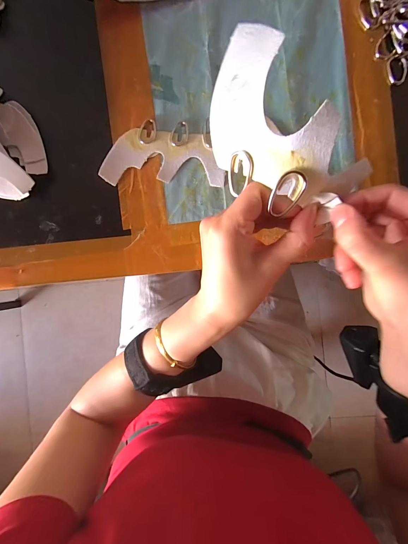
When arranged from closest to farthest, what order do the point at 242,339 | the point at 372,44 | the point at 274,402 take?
the point at 372,44 → the point at 274,402 → the point at 242,339

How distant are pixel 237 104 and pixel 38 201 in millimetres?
243

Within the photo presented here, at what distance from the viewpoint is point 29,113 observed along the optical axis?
28.8 centimetres

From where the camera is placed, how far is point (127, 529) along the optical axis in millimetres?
165

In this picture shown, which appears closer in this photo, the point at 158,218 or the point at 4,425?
the point at 158,218

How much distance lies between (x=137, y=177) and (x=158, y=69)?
121 mm

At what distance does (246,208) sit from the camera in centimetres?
17.8

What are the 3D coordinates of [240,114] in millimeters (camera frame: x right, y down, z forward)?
(24, -104, 172)

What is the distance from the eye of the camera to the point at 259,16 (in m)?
0.277

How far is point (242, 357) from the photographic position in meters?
0.397

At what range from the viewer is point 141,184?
286mm

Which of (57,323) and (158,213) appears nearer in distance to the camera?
(158,213)

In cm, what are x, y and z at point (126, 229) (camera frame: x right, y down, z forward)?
(-8.5, -4.7, 28.7)

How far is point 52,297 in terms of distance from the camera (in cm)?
105.9

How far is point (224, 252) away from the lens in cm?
18.4

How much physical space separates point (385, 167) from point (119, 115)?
0.288 metres

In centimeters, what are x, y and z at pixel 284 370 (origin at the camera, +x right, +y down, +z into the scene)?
(12.1, 14.9, 39.2)

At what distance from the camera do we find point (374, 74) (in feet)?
0.891

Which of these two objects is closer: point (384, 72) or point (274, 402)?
point (384, 72)

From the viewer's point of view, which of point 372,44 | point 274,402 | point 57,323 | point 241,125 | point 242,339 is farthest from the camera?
point 57,323

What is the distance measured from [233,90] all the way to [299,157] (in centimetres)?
6.3

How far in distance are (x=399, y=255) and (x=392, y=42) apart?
0.833 feet

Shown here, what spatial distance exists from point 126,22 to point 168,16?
4.7 centimetres
